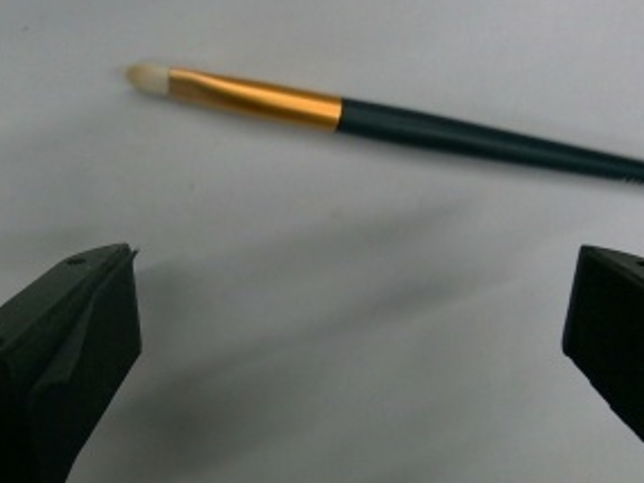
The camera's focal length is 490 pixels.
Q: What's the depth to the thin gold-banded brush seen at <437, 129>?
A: Measured from the camera, the thin gold-banded brush seen at <437, 129> is 0.11 metres away.
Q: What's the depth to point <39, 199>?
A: Measured from the camera, point <39, 199> is 0.10 metres away.
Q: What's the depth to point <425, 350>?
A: Measured from the camera, point <425, 350> is 0.12 metres away.
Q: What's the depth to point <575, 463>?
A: Measured from the camera, point <575, 463> is 0.13 metres away.
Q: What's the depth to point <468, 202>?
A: Measured from the camera, point <468, 202> is 0.12 metres away.
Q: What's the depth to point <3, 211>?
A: Measured from the camera, point <3, 211> is 0.10 metres away.
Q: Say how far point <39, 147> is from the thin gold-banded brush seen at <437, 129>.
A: The thin gold-banded brush seen at <437, 129> lies at a distance from point <39, 147> of about 0.08 metres.
